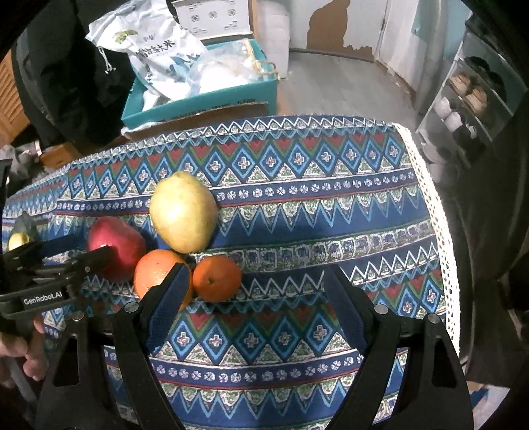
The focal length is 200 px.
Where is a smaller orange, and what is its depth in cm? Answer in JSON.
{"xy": [217, 277], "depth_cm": 17.1}
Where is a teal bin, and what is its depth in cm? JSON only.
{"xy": [260, 91], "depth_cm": 36.8}
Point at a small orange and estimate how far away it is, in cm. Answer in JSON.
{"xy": [157, 263], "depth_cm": 16.5}
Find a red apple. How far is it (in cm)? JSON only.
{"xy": [112, 232], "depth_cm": 16.6}
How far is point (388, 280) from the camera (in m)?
0.185
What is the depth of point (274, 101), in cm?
40.2
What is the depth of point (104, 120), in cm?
52.3
